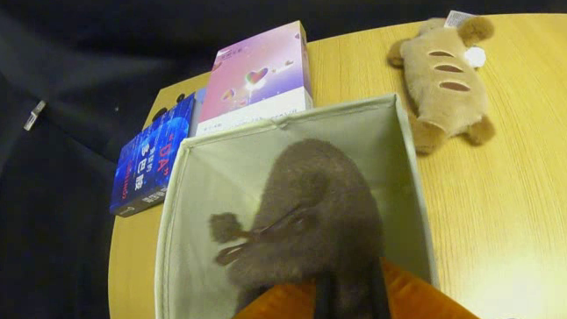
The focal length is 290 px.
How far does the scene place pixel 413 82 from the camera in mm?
324

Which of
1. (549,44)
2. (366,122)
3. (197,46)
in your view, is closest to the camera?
(366,122)

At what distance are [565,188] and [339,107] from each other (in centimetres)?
30.2

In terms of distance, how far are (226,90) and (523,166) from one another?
42.0cm

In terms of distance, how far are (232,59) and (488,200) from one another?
0.447 meters

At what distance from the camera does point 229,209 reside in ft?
0.950

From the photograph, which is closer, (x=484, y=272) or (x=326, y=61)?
(x=484, y=272)

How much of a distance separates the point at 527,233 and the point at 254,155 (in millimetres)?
311

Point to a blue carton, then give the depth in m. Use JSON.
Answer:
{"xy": [151, 164], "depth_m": 0.435}

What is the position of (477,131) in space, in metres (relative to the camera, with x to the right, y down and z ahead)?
(0.226, -0.038, 0.283)

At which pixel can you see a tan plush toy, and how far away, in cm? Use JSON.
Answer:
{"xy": [449, 85], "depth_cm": 28.6}

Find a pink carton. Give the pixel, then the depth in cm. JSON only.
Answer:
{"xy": [261, 76], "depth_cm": 38.5}

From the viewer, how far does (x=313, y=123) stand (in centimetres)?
22.0

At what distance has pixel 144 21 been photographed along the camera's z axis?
21.50 inches

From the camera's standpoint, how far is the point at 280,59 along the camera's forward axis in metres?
0.385

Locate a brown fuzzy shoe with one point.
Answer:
[309,208]

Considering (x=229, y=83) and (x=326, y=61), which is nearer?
(x=229, y=83)

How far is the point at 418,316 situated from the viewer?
0.267 ft

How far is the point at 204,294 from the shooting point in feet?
0.725

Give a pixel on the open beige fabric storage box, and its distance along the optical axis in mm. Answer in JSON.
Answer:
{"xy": [182, 225], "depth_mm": 235}

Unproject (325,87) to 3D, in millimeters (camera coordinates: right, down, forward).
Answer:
(65, -137, 458)

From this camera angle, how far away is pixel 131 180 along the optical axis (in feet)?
1.491
